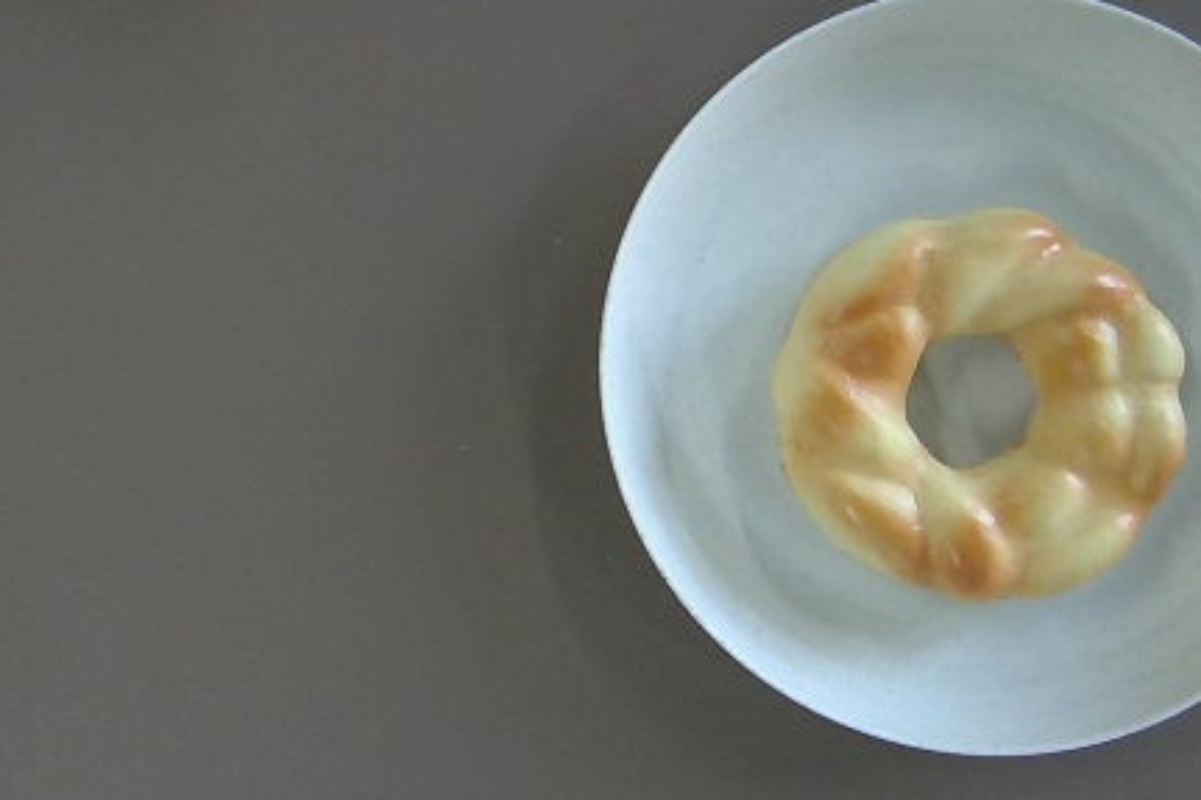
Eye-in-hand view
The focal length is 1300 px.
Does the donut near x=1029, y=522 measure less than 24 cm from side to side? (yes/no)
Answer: yes
